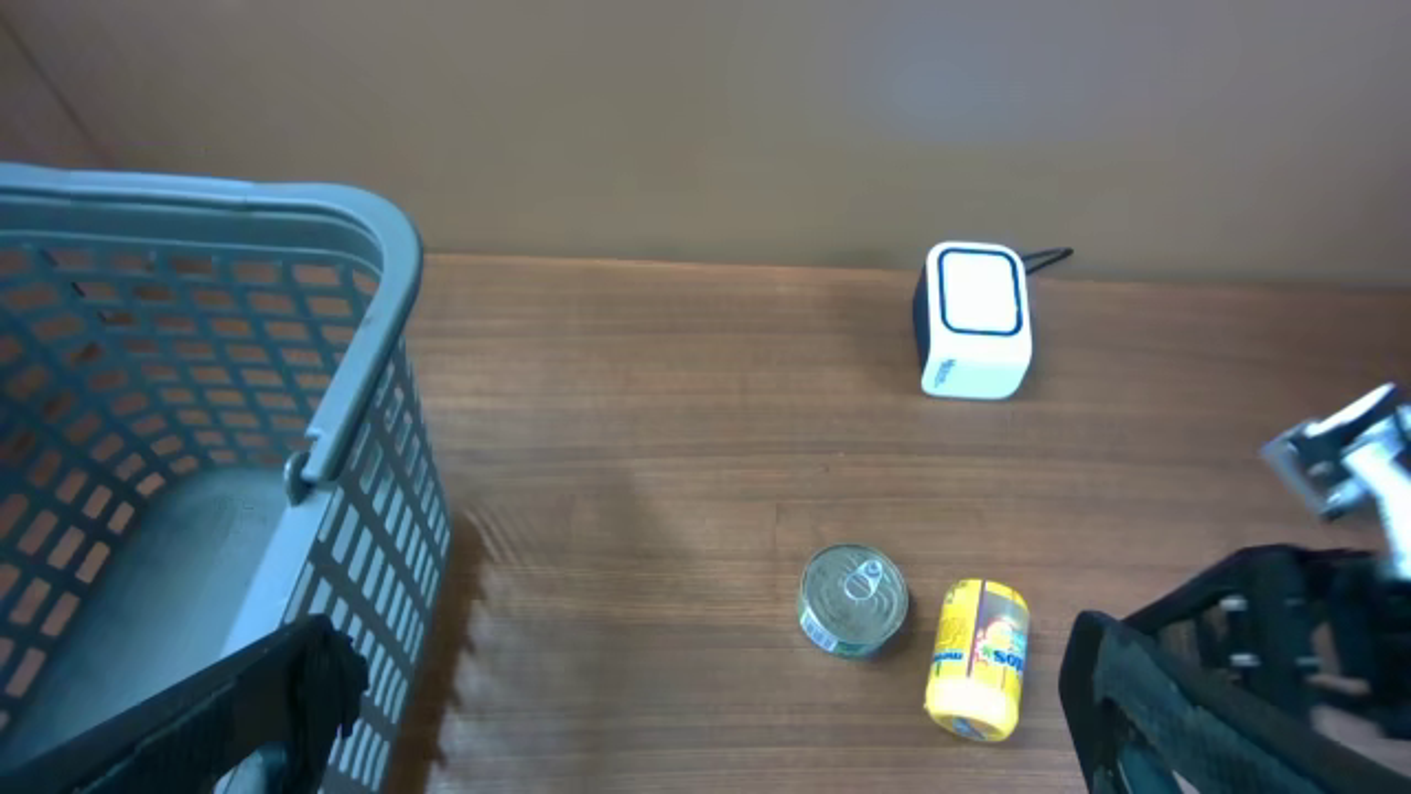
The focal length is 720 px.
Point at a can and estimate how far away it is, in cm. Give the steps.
Location: (982, 636)
Opposite edges: (967, 738), (989, 581)
Size in pixels = sqrt((989 - 967)^2 + (738 - 581)^2) = 159 px
Real size ≈ 10.2 cm
Depth = focal length * real size / size in pixels = 720 * 10.2 / 159 = 46.2 cm
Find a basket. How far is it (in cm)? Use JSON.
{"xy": [223, 508], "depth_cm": 53.2}
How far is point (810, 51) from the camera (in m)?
0.588
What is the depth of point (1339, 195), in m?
0.684
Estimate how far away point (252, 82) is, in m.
0.613
